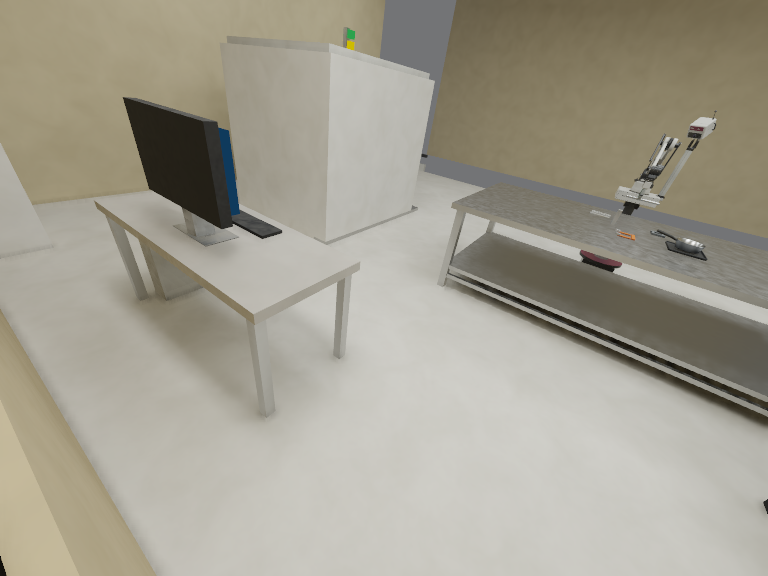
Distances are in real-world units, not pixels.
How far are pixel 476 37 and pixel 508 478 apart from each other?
11068 millimetres

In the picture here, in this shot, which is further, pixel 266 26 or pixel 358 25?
pixel 358 25

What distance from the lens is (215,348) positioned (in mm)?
2060

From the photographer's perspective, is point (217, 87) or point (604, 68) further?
point (604, 68)

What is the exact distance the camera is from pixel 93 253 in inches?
111.13

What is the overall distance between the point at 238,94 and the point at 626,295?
473.8 centimetres

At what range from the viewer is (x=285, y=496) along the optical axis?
138.4cm

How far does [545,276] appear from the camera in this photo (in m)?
3.092

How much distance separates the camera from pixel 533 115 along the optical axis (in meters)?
8.587

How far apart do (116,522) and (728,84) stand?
11.155 m

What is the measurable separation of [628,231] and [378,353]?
2.456 metres

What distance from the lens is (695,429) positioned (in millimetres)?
2020

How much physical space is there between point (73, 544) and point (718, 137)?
35.779 feet

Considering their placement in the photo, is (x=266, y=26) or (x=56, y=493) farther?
(x=266, y=26)

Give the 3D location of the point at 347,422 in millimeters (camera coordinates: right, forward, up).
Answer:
(-211, 1731, -778)

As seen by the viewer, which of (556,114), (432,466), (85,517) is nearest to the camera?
(85,517)

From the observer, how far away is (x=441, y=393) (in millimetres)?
1992

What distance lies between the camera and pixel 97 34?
3.360 metres

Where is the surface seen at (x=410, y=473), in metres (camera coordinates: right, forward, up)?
(0.136, 1.541, -0.955)

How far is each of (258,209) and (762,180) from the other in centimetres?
1052.7

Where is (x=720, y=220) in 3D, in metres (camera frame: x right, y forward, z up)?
(8.149, 7.247, 1.635)

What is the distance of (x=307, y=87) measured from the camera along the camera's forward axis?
2883 mm

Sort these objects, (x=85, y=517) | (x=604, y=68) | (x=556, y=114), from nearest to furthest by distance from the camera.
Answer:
(x=85, y=517)
(x=604, y=68)
(x=556, y=114)
